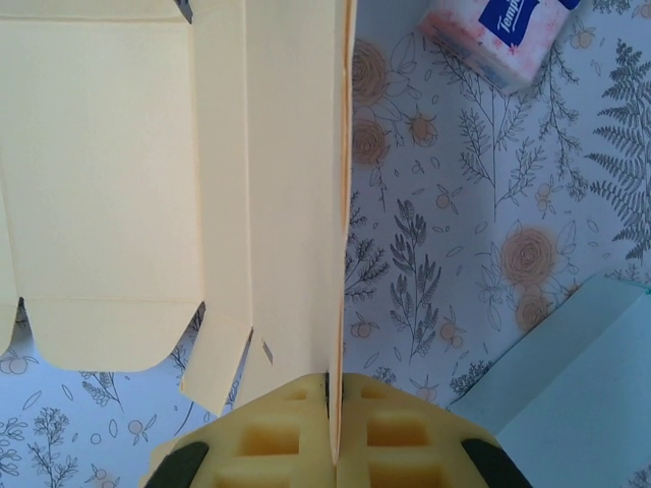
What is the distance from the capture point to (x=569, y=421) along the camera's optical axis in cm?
25.1

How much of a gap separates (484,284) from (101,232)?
241mm

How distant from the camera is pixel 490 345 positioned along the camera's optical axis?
282mm

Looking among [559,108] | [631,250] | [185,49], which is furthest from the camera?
[631,250]

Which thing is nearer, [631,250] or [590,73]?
[590,73]

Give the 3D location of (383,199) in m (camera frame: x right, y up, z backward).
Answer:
(0.035, 0.028, -0.253)

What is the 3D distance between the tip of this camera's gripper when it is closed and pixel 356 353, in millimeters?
173

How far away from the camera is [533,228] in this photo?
0.278m

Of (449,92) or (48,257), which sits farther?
(449,92)

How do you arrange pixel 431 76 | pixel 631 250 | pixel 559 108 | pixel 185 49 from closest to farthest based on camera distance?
pixel 185 49, pixel 431 76, pixel 559 108, pixel 631 250

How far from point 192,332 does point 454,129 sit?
20.7 cm

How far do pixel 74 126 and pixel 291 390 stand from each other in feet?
0.627

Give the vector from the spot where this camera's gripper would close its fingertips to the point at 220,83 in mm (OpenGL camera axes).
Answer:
(-50, 108, -86)

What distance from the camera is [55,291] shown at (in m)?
0.211

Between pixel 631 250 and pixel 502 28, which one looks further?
pixel 631 250

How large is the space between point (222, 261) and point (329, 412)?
137 mm

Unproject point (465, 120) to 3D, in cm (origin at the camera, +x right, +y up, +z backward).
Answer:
(8.9, 8.0, -25.8)

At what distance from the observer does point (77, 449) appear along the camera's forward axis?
9.17 inches

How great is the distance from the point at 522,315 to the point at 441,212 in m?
0.099

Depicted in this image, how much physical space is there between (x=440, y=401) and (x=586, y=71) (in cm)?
25.1

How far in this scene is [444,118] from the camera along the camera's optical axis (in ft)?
0.836

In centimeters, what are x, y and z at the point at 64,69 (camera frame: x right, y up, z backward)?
(-13.1, 8.6, -19.4)

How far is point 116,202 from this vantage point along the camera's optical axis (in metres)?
0.206

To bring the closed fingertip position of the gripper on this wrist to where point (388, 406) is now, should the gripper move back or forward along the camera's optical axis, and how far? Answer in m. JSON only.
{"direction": "back", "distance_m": 0.020}

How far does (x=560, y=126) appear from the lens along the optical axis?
273 mm

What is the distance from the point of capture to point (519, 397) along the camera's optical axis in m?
0.250

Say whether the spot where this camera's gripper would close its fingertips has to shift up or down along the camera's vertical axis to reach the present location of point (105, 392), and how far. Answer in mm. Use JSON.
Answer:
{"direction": "down", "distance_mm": 53}
